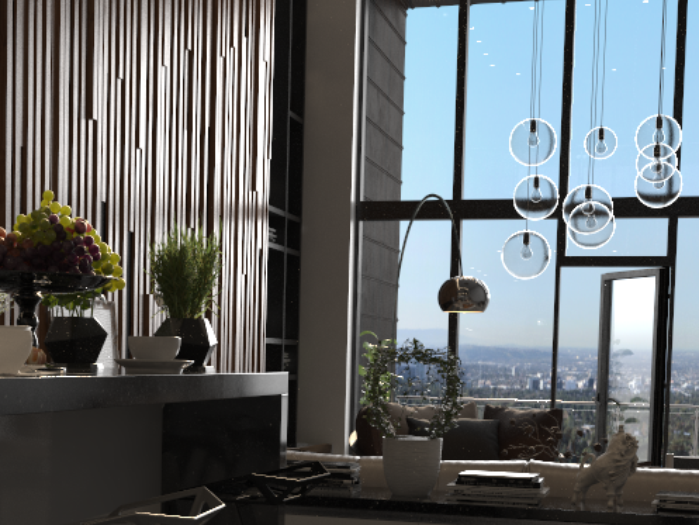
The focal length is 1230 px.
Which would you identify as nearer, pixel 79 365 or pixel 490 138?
pixel 79 365

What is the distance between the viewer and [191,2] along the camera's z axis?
25.0ft

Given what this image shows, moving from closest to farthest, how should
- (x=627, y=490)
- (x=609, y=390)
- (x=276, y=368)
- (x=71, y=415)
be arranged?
(x=71, y=415) < (x=627, y=490) < (x=276, y=368) < (x=609, y=390)

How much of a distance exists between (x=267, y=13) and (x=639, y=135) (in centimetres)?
354

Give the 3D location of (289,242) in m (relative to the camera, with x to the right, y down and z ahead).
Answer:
(-0.51, -0.16, 10.52)

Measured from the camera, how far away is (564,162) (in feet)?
33.6

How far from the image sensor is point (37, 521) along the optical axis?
2.28 metres

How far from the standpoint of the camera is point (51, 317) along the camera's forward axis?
568cm

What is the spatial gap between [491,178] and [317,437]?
2.59 meters

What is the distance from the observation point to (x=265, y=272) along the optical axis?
9026mm

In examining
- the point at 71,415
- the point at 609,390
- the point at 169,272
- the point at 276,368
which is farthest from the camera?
the point at 609,390

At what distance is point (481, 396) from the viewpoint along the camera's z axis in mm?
10342

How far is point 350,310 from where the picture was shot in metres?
10.5

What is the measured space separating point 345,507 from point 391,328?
20.7ft

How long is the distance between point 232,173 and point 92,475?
5.86 m

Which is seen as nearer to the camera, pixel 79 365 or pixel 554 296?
pixel 79 365

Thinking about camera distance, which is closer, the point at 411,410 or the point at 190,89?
the point at 190,89

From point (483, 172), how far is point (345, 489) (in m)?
6.38

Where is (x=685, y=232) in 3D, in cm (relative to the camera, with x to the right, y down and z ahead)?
(266, -21, 1008)

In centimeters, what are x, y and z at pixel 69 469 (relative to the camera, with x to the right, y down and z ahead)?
(-56, 41, 242)

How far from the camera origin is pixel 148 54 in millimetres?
6973

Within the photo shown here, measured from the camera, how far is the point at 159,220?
278 inches

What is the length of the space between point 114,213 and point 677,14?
18.3 feet
